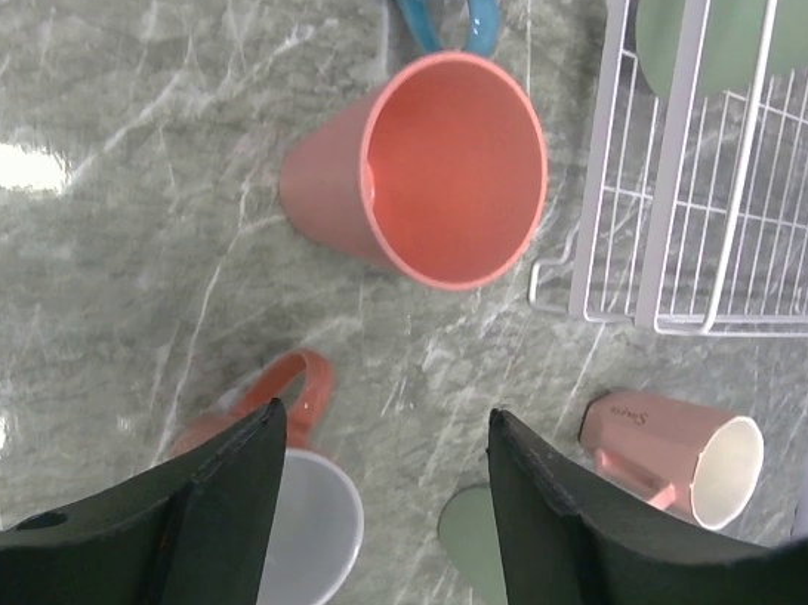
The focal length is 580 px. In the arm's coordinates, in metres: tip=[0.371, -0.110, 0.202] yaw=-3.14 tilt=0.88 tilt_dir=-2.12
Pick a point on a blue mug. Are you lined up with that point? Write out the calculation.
Blue mug: at (481, 31)
Where the gripper would land if lowered vertically: (210, 331)
Offset right in the image: about 0.102 m
Offset up in the image: about 0.142 m
Image right, in the arm's axes = (cos(yaw), sin(yaw)) = (cos(-3.14), sin(-3.14)) = (-1.000, -0.002)
Image up, in the arm's axes = (-sin(yaw), cos(yaw)) = (0.002, -1.000)
Move = offset right * image right + offset up * image up = 0.102 * (-1.000, -0.002) + 0.142 * (0.002, -1.000) = (-0.102, -0.142) m
Goal = tip + move = (0.371, -0.110) + (-0.102, -0.142) = (0.269, -0.252) m
Distance to move = sqrt((-0.102)^2 + (-0.142)^2) = 0.175 m
Lined up (within 0.02 m)? 0.175 >= 0.02, so no
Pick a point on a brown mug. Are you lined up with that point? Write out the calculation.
Brown mug: at (688, 457)
Where the gripper would land if lowered vertically: (210, 331)
Offset right in the image: about 0.278 m
Offset up in the image: about -0.088 m
Image right, in the arm's axes = (cos(yaw), sin(yaw)) = (cos(-3.14), sin(-3.14)) = (-1.000, -0.002)
Image up, in the arm's axes = (-sin(yaw), cos(yaw)) = (0.002, -1.000)
Move = offset right * image right + offset up * image up = 0.278 * (-1.000, -0.002) + (-0.088) * (0.002, -1.000) = (-0.278, 0.087) m
Goal = tip + move = (0.371, -0.110) + (-0.278, 0.087) = (0.093, -0.023) m
Distance to move = sqrt((-0.278)^2 + 0.087^2) = 0.291 m
Lined up (within 0.02 m)? 0.291 >= 0.02, so no
